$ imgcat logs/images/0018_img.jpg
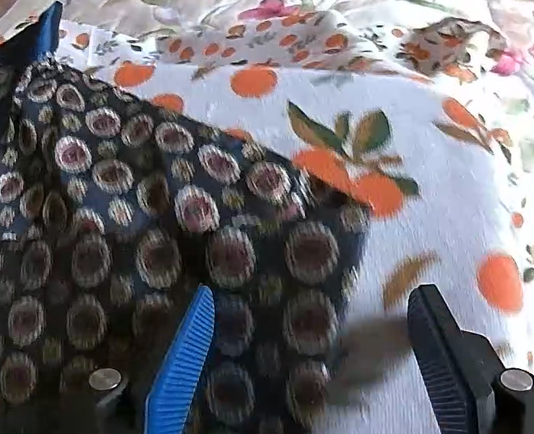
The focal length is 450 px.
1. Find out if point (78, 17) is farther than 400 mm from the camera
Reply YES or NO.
YES
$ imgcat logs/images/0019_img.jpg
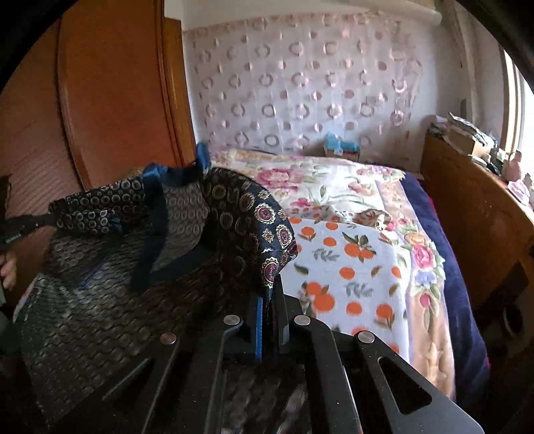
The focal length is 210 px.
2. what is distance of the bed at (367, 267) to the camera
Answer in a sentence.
Looking through the camera, the bed at (367, 267) is about 244 mm away.
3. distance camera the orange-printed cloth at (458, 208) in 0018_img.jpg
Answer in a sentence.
The range from the camera to the orange-printed cloth at (458, 208) in 0018_img.jpg is 144 mm.
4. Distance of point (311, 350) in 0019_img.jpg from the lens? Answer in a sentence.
Point (311, 350) in 0019_img.jpg has a depth from the camera of 65 mm.
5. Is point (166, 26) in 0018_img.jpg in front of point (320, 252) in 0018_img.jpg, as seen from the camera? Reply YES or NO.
NO
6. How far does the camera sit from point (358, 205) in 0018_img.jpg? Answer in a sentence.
From the look of it, point (358, 205) in 0018_img.jpg is 136 mm from the camera.
